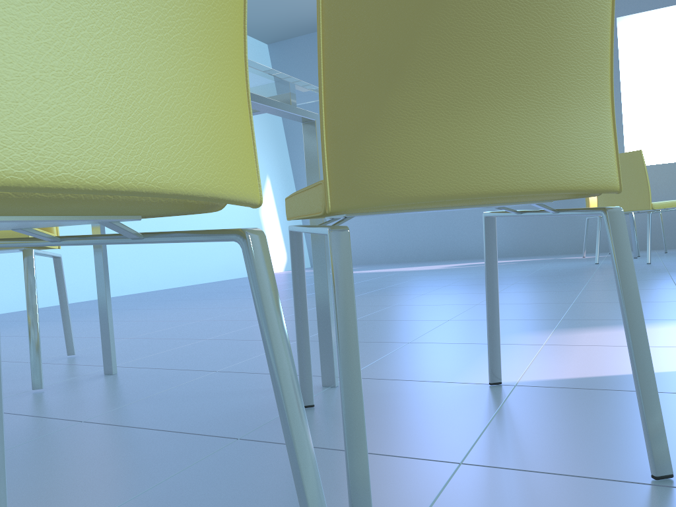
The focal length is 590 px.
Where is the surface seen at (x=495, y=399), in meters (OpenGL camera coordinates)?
(0.28, -0.25, -1.02)

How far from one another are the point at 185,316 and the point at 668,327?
1896mm

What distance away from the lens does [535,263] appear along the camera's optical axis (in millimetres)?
4424

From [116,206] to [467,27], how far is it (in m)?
0.45

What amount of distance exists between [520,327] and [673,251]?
348 centimetres

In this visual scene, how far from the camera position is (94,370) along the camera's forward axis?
1.55 metres

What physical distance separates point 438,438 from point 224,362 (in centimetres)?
80

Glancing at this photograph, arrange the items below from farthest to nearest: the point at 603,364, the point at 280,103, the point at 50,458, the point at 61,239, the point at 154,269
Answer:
the point at 154,269, the point at 603,364, the point at 280,103, the point at 50,458, the point at 61,239

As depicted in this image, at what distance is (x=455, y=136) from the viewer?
0.65m

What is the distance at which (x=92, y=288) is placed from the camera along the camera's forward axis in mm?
4026

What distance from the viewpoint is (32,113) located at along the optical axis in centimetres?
27

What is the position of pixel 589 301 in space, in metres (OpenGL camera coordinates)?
(0.92, -0.18, -2.15)

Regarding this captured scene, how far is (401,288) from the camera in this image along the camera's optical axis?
3214mm

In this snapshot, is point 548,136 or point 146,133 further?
point 548,136

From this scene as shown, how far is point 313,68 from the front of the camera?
20.5 feet

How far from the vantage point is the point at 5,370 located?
1.65m

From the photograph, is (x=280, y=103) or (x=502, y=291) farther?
(x=502, y=291)

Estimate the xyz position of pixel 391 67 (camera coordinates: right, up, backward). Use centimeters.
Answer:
(6, 20, -64)

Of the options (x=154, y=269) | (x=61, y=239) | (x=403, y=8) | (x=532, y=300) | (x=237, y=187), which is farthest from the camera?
(x=154, y=269)

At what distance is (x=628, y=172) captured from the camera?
365 centimetres

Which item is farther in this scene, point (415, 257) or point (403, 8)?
point (415, 257)

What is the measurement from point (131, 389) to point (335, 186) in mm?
878

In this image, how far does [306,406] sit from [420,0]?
0.70m
